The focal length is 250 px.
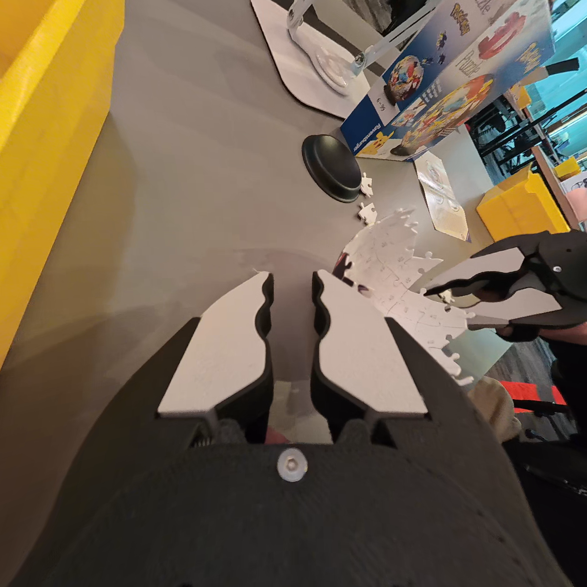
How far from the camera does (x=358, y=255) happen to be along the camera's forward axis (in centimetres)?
20.0

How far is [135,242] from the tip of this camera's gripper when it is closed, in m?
0.10

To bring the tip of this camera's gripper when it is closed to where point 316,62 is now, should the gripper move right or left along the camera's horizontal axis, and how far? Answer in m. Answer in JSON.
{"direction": "right", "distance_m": 0.032}

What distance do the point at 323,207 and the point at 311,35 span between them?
30.6cm

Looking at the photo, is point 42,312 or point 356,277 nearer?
point 42,312

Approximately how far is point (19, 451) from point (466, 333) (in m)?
0.45

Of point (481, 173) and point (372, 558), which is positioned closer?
point (372, 558)

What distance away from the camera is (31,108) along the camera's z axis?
0.06m

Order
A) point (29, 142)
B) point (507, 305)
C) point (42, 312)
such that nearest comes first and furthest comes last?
point (29, 142), point (42, 312), point (507, 305)

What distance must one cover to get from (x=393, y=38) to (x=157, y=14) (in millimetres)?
325

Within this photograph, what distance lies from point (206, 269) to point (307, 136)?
0.715 feet

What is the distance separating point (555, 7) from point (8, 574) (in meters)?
8.11

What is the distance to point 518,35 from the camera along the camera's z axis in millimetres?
243

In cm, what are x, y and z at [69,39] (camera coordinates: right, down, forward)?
(-6.2, -7.0, 6.8)

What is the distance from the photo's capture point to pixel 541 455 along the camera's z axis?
0.27 meters

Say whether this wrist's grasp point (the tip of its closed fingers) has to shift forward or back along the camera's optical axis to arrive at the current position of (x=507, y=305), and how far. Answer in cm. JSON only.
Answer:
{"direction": "forward", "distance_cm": 8.0}

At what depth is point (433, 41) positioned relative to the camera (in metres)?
0.24

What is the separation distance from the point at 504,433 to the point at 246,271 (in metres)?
0.42

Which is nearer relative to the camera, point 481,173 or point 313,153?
point 313,153

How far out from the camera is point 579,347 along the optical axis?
0.29m

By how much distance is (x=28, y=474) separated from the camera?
0.334 ft

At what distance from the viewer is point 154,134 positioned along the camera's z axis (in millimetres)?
181

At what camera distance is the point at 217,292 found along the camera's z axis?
17.1 cm

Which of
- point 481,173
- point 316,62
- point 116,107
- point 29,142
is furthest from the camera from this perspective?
point 481,173

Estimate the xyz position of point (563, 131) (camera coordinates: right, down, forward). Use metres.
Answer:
(5.142, -3.087, 4.688)

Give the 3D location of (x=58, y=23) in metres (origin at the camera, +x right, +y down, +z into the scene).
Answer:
(-0.059, -0.068, 0.062)

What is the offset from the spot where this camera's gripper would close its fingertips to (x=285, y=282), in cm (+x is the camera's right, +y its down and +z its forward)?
(-0.7, 0.1, 6.4)
